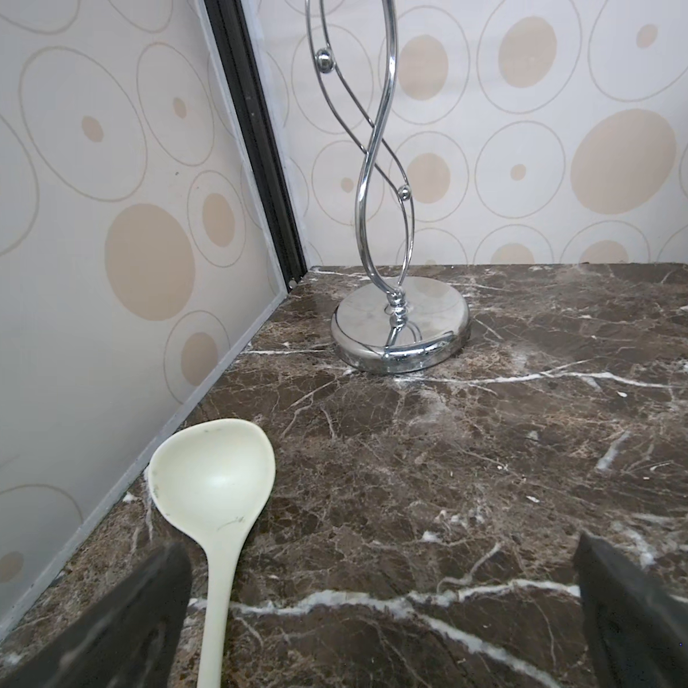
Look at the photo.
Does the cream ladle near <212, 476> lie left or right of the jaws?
left
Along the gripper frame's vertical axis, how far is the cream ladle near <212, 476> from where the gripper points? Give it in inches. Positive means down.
3.8
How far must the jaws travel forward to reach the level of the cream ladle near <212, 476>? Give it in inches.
4.8
